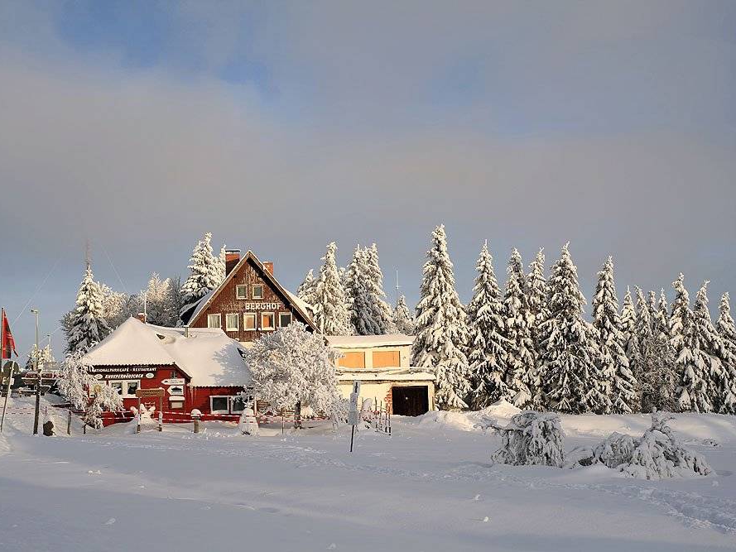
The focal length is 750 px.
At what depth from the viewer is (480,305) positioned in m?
56.7

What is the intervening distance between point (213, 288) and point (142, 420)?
34.1 m

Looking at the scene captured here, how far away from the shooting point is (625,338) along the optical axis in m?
57.8

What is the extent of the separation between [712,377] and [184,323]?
143 ft

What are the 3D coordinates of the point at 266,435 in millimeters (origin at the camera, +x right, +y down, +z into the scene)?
(-4905, 7702, 36414)

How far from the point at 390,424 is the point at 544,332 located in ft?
56.4

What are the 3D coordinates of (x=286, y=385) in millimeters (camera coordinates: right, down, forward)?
(-4462, 6016, 41562)

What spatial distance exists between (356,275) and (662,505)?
5806 cm

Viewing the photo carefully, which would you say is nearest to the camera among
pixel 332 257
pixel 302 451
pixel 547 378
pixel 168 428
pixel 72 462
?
pixel 72 462

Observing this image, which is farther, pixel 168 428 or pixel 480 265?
pixel 480 265

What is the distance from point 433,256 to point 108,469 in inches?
1610

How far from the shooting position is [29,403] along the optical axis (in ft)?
148

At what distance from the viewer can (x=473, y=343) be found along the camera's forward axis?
2195 inches

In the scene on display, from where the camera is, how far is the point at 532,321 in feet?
185

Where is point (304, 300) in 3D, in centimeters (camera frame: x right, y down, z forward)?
(-613, 239, 7263)

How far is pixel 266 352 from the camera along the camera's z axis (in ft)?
144

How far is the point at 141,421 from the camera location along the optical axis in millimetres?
39202

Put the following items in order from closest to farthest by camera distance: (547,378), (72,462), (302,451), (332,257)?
(72,462)
(302,451)
(547,378)
(332,257)

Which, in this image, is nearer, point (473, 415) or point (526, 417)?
point (526, 417)

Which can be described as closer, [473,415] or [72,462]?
[72,462]

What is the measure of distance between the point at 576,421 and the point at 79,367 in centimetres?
2958

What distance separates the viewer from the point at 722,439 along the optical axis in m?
41.0

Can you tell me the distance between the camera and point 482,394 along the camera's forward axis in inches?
2195
